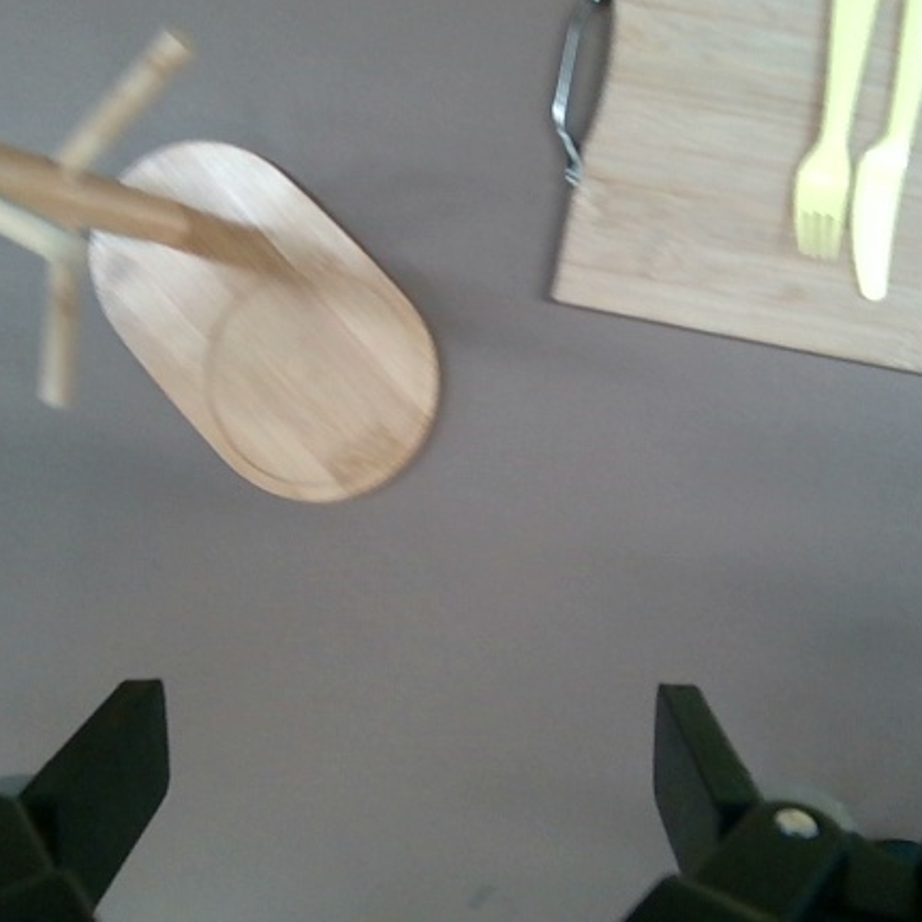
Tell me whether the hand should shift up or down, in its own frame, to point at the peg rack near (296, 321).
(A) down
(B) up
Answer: B
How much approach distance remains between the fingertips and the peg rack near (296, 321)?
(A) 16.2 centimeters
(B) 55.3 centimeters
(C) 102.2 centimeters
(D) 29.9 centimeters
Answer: D
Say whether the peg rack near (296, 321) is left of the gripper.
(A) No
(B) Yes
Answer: B
